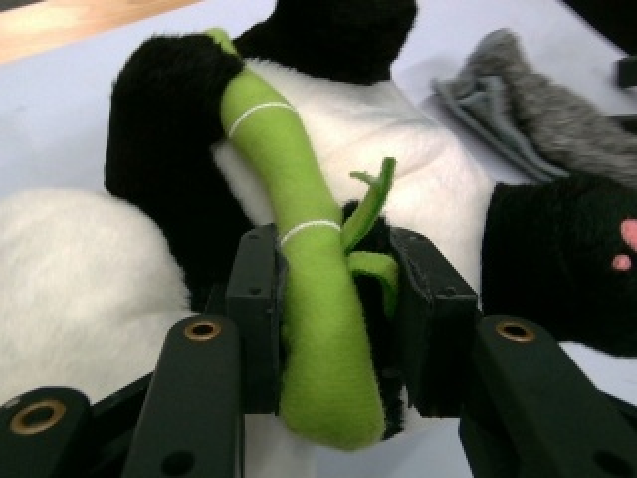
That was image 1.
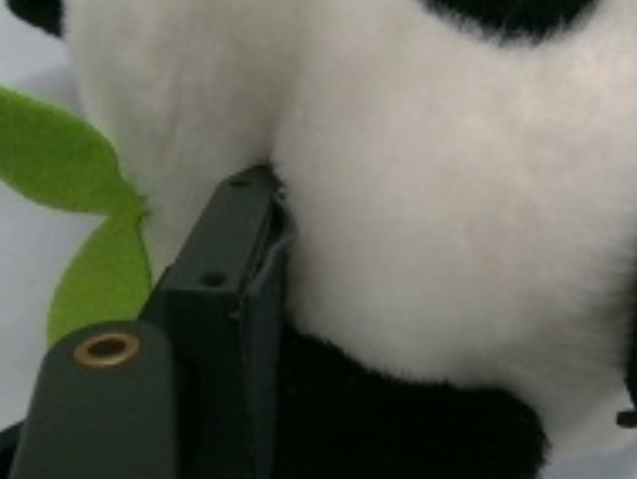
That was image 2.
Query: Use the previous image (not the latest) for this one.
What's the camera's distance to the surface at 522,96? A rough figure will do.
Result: Estimated at 11 inches.
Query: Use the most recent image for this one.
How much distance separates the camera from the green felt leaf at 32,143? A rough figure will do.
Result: 5 inches, roughly.
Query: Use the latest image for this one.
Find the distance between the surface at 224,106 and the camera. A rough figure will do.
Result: 4 inches or so.
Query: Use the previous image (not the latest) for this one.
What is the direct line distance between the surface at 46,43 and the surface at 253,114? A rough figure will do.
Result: It's about 11 inches.
